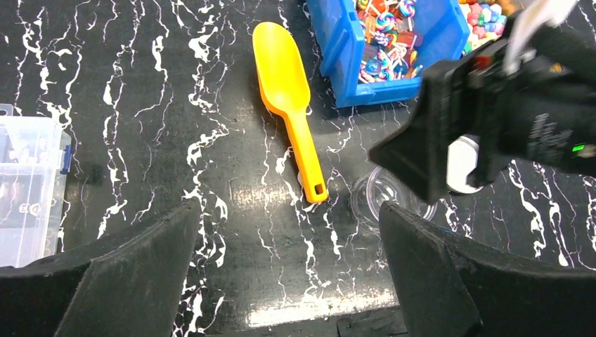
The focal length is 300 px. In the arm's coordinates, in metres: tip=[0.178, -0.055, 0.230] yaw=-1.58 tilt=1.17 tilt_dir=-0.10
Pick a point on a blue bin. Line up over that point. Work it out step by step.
Blue bin: at (439, 22)
Where the gripper would land: (251, 237)
Error right in the image ≈ 0.222 m
Error up in the image ≈ 0.264 m
Image right, in the arm's axes = (cos(yaw), sin(yaw)) = (cos(-1.58), sin(-1.58)) = (-0.009, -1.000)
Image up, in the arm's axes = (-sin(yaw), cos(yaw)) = (1.000, -0.009)
Move = error right × image right + error up × image up = 0.222 × (-0.009, -1.000) + 0.264 × (1.000, -0.009) = (0.262, -0.224) m
Target = tip + move = (0.178, -0.055) + (0.262, -0.224) = (0.440, -0.279) m
Distance to move = √(0.262² + (-0.224)²) = 0.345 m
Lined up already (within 0.02 m)? 0.345 ≥ 0.02, so no
